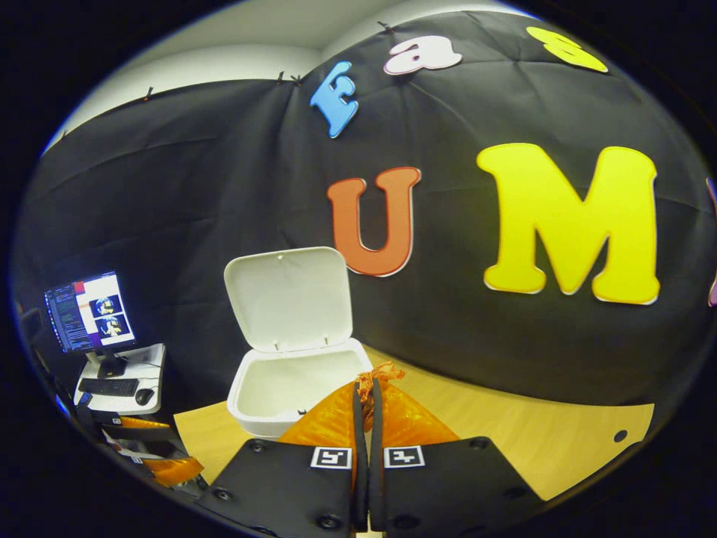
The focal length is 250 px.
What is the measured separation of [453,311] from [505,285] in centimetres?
13.0

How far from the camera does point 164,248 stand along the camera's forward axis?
31.44 inches

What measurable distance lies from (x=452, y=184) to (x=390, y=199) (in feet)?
0.52

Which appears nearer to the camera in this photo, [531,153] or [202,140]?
[531,153]

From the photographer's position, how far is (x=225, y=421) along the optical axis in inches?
18.19

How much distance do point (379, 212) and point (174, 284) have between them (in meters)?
0.95

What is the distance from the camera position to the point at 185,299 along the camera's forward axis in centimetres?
85.9

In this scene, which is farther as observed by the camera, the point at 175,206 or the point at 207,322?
the point at 207,322

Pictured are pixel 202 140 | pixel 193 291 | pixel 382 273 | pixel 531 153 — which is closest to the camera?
pixel 531 153

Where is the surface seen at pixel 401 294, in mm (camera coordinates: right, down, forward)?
(101, 68, 549)

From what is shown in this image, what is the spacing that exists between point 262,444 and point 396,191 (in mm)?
529

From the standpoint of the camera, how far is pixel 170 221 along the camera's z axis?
78.3cm

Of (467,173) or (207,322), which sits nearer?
(467,173)

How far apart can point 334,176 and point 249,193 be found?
0.40 m

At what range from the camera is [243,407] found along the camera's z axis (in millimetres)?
258

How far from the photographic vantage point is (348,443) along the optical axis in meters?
0.07

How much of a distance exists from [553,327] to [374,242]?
17.83 inches

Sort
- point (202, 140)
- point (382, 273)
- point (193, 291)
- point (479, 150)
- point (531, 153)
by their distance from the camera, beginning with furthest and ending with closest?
point (193, 291) → point (202, 140) → point (382, 273) → point (479, 150) → point (531, 153)

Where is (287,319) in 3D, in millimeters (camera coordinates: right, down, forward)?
(-124, 98, 392)

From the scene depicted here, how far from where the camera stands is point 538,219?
0.976 ft

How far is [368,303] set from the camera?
642mm

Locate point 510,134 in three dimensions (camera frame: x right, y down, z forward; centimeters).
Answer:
(26.3, -27.3, 29.0)

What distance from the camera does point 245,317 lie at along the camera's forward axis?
0.37 m
